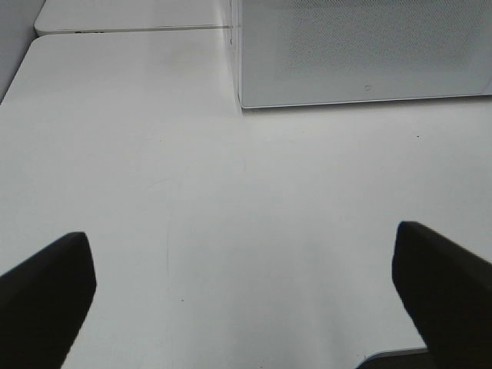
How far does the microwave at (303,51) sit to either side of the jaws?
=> It comes to 7.8 centimetres to the right.
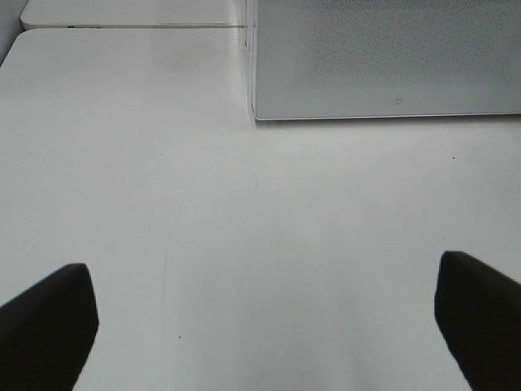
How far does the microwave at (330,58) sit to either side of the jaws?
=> It comes to 7.4 centimetres to the right.
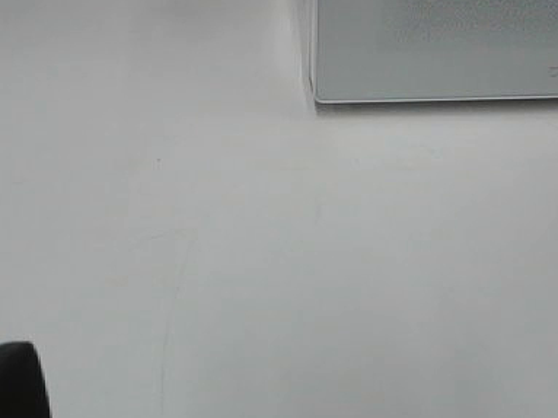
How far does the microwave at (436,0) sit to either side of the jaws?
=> It comes to 7.1 centimetres to the right.
